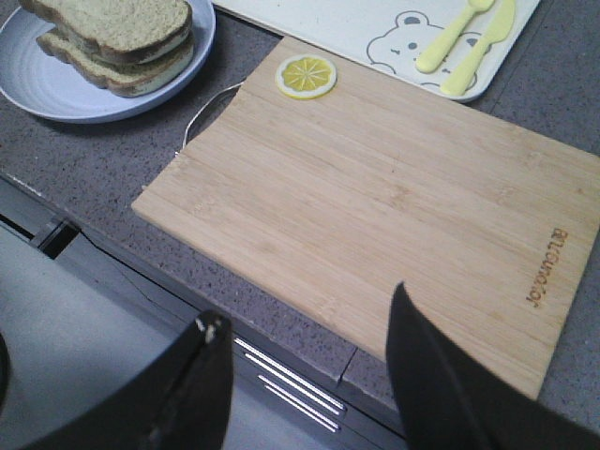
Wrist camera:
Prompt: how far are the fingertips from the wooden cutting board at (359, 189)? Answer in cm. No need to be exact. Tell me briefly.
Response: Roughly 27cm.

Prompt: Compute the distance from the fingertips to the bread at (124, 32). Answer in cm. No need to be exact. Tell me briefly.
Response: 41cm.

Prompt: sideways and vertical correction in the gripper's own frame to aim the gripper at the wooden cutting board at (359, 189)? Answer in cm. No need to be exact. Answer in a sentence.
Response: The gripper should go 5cm right and 4cm down.

